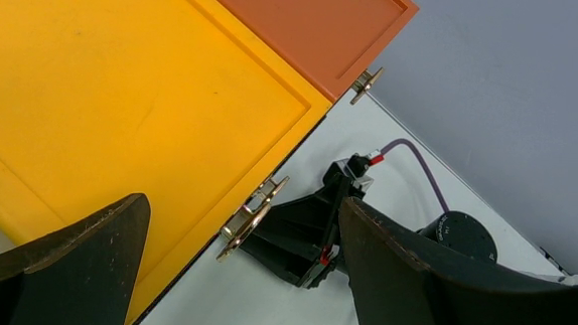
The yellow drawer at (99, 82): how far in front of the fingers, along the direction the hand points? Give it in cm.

6 cm

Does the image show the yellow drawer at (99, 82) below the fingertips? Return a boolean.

False

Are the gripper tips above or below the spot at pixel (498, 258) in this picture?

Above

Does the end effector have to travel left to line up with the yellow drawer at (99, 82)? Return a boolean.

True

